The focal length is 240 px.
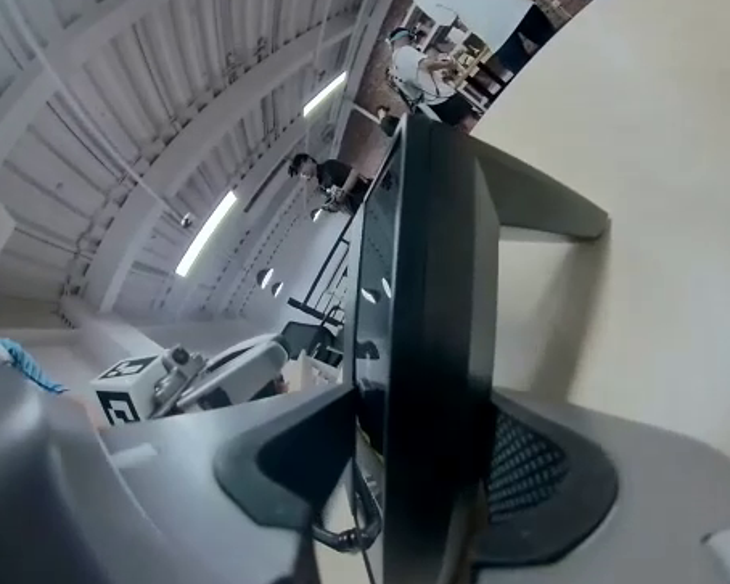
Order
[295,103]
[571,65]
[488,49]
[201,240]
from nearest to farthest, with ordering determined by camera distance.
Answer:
[571,65], [488,49], [201,240], [295,103]

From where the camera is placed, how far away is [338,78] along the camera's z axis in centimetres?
313.4

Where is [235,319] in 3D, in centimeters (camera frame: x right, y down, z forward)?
(-283.7, 62.1, 518.1)

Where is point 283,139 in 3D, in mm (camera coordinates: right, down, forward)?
(-1645, -2825, 4072)

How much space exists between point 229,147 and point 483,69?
3.379 meters

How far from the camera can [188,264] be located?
2595 millimetres

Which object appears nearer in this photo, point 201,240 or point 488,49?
point 488,49

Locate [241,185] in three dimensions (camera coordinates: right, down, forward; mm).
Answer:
(-2177, -1757, 3839)

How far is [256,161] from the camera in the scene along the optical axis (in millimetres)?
3912

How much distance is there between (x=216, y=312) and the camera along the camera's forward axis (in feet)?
16.545

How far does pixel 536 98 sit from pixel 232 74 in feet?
10.742

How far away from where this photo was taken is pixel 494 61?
7.287 feet

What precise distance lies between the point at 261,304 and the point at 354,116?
4552 mm

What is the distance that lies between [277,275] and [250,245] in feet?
2.970

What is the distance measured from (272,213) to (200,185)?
2450mm

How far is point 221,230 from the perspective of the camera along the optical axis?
12.626 feet

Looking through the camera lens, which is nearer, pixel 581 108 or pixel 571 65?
pixel 581 108

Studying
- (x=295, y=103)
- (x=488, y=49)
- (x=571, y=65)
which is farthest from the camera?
(x=295, y=103)

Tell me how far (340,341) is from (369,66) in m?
4.972

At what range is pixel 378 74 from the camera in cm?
367.0

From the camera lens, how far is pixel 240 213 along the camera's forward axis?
12.915ft

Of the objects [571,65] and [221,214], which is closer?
[571,65]

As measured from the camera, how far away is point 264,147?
3818mm
